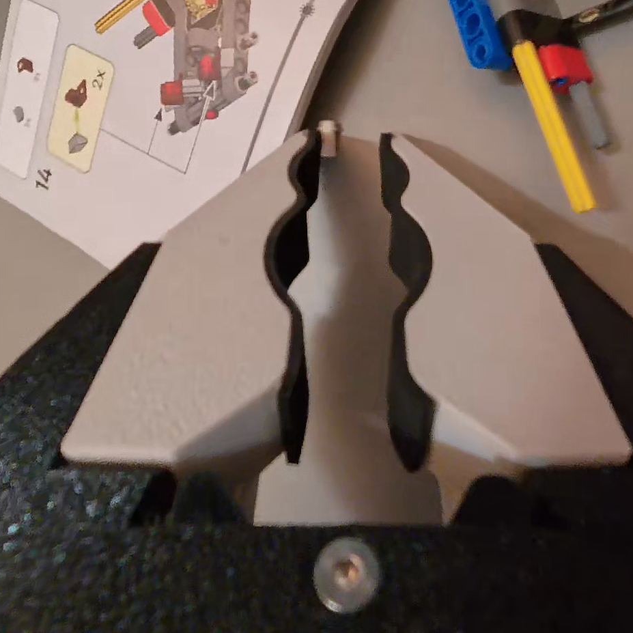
Camera-to-surface at 513,175 range?
13.7cm
Check which of the surface at 558,257 and the surface at 187,45 is farther from the camera.
The surface at 187,45
What's the depth to the surface at 522,157?
13.6cm
i need the depth for the surface at 199,150
14.8cm
What's the range from the camera to the surface at 354,261?
15.3cm
What's the z-distance of the surface at 94,207 from the camera?
17.1cm
how far is the surface at 558,257 from the surface at 187,45 in real life
11.1cm
